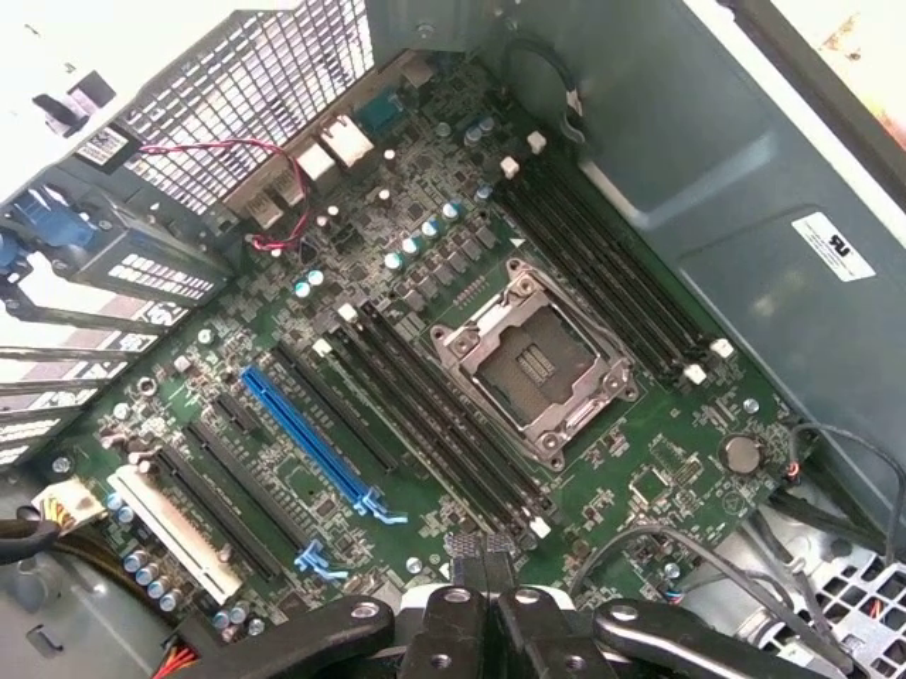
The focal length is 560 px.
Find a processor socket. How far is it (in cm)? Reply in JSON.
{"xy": [542, 368], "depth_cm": 30.7}
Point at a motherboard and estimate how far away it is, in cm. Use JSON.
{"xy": [470, 357], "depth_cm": 29.7}
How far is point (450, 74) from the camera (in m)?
0.312
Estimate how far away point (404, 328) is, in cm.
30.5
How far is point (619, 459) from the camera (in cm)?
30.8
